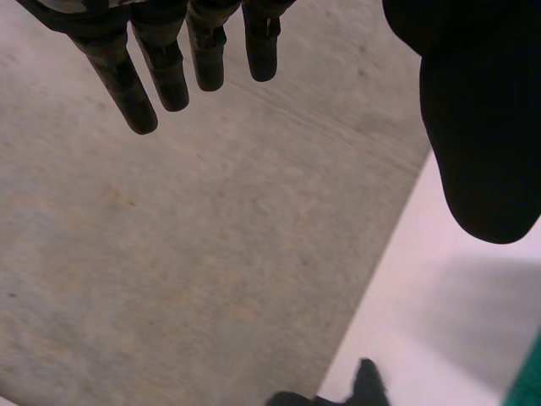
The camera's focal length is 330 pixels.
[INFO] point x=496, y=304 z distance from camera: 9 in
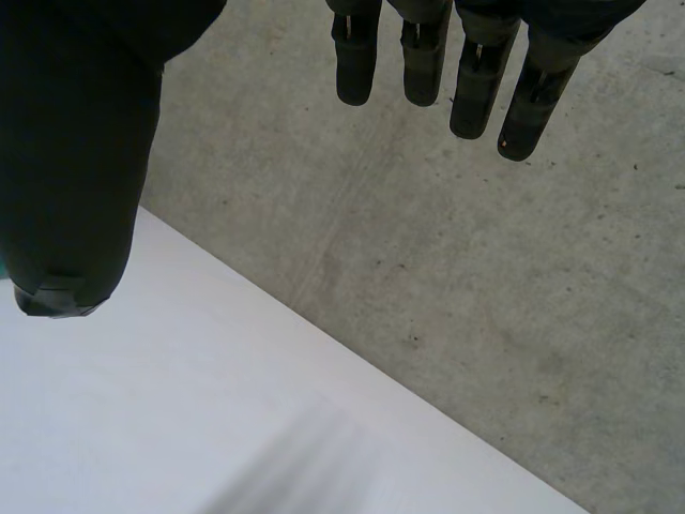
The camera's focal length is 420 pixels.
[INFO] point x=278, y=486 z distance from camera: 14 in
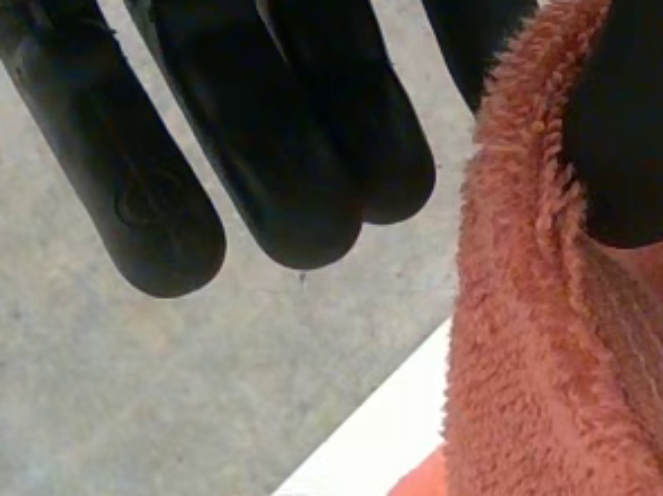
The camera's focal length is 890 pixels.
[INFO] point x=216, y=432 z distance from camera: 26 in
